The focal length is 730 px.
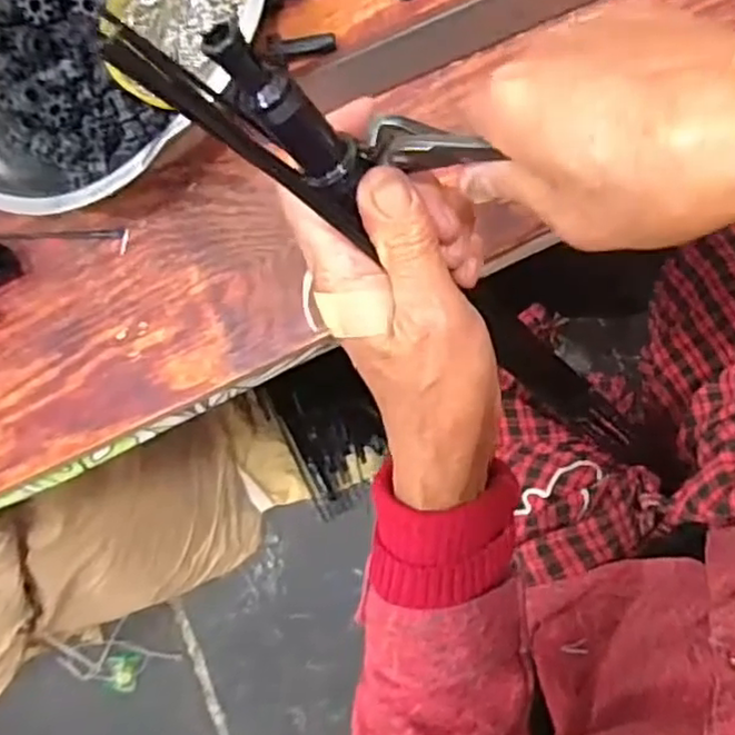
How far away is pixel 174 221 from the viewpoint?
464mm

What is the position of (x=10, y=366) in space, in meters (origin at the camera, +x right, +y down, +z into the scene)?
(-0.208, -0.003, 0.495)

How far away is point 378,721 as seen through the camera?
332 millimetres

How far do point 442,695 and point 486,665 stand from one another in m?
0.02

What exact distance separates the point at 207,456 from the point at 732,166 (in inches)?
42.55

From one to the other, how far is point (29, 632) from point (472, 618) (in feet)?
2.90

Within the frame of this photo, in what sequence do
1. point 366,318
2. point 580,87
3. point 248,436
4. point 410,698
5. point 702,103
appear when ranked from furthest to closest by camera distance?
point 248,436, point 410,698, point 366,318, point 580,87, point 702,103

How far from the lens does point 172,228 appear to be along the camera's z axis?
0.46m

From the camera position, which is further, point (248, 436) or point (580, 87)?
point (248, 436)

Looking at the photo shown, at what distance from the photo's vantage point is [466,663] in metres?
0.32

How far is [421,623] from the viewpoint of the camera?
31.0 cm

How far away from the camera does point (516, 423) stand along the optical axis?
1.891 feet

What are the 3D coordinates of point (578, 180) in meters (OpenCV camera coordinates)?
(0.063, -0.055, 0.205)

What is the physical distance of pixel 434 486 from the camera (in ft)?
0.97

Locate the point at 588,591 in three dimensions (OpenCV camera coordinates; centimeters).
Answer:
(15.2, 15.0, 48.7)

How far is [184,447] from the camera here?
1122mm

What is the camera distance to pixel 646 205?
19.5cm

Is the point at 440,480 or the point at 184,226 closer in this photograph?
the point at 440,480

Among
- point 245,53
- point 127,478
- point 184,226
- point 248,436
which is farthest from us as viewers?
point 248,436

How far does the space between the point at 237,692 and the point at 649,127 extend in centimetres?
134.7

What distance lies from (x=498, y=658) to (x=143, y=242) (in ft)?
1.02

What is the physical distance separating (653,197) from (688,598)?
10.80 inches

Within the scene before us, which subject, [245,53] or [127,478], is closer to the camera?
[245,53]
